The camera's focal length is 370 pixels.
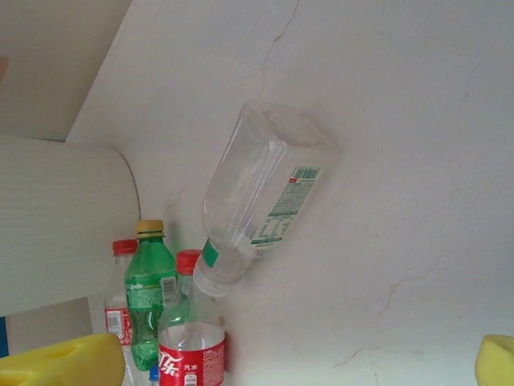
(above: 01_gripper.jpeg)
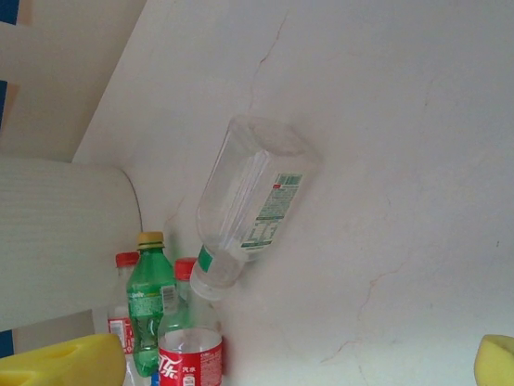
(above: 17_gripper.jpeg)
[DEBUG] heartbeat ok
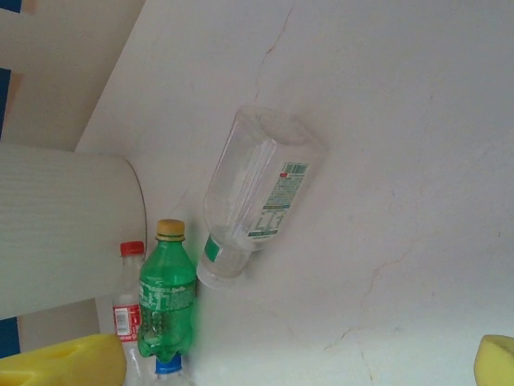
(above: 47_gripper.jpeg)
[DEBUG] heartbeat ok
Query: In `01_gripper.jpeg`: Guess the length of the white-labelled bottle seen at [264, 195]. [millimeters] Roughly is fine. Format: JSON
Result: {"answer_mm": 164}
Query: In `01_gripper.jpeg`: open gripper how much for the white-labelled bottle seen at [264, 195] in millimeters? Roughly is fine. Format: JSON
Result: {"answer_mm": 66}
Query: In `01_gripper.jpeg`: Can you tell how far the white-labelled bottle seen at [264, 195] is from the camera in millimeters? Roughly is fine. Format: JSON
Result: {"answer_mm": 235}
